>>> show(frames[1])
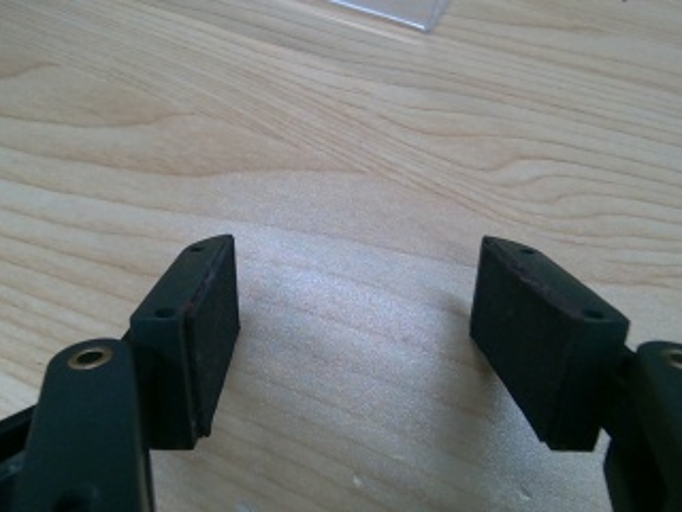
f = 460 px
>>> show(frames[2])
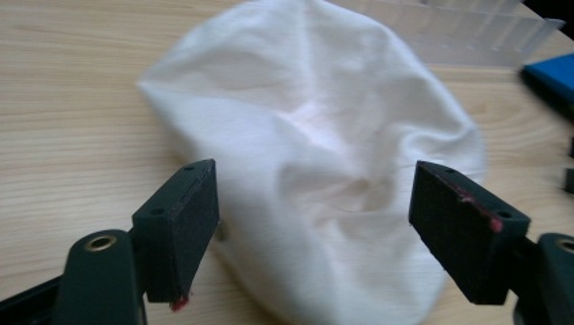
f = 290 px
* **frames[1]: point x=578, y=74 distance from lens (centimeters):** 15
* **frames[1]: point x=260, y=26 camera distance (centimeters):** 16
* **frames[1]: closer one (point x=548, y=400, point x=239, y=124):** point x=548, y=400
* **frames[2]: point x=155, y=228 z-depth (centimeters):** 7
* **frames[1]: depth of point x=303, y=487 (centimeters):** 9
